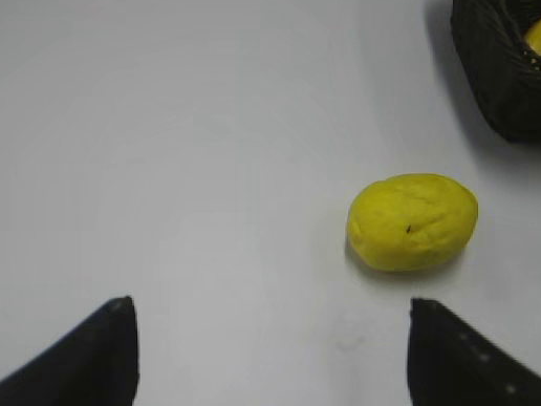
**Question:** Estimate the lemon's real width, not how big it looks in the image. No need to be exact. Answer in a sentence.
**Answer:** The physical width of the lemon comes out to 3 inches.

